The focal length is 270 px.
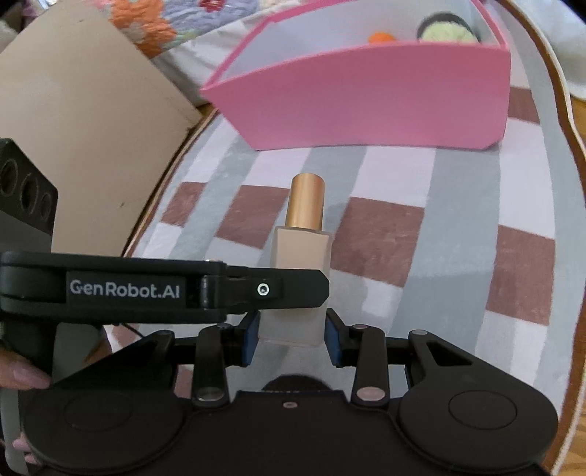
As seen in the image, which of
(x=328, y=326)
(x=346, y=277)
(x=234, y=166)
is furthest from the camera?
(x=234, y=166)

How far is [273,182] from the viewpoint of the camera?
28.1cm

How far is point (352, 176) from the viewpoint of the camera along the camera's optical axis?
23.9 cm

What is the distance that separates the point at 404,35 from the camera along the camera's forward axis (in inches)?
9.90

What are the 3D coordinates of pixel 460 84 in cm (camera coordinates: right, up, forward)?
(12.0, 11.9, 13.7)

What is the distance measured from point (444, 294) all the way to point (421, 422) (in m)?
0.146

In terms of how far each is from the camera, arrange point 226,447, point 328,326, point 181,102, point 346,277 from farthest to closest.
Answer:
point 181,102 > point 346,277 > point 328,326 > point 226,447

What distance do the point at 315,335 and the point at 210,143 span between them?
1.159 feet

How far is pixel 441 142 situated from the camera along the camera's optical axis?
19.9 centimetres

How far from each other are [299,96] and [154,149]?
0.974 ft

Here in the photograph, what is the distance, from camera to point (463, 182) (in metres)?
0.187

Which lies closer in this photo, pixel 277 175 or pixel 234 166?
pixel 277 175

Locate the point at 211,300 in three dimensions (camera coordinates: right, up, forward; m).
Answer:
(-0.021, -0.012, 0.070)

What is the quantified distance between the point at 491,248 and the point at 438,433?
0.564ft

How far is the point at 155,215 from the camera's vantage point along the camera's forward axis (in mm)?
370

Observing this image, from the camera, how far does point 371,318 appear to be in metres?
0.184

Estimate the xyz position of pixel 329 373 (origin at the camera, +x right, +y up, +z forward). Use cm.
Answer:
(2.8, -8.6, 18.1)

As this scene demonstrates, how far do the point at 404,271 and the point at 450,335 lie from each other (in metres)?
0.058

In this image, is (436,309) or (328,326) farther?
(436,309)

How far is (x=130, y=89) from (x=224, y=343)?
0.435 metres

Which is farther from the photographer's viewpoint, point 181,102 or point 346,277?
point 181,102

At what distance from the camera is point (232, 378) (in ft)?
0.697

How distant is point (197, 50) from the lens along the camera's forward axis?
1.195 ft
